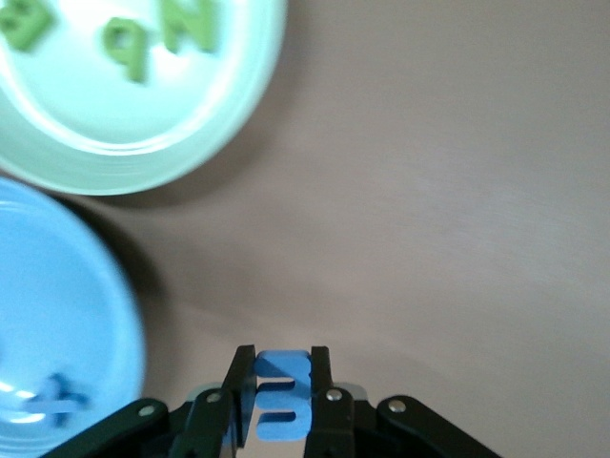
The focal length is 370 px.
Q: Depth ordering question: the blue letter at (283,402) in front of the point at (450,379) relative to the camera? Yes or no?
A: Yes
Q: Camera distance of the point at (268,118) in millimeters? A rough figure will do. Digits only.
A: 216
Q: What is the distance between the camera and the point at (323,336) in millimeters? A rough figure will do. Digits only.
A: 231
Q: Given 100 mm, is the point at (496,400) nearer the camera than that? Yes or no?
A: No
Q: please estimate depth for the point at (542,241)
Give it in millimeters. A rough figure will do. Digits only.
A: 215
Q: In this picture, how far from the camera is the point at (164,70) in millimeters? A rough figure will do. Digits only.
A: 215
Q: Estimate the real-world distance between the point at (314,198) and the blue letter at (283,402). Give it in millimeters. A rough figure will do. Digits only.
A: 115
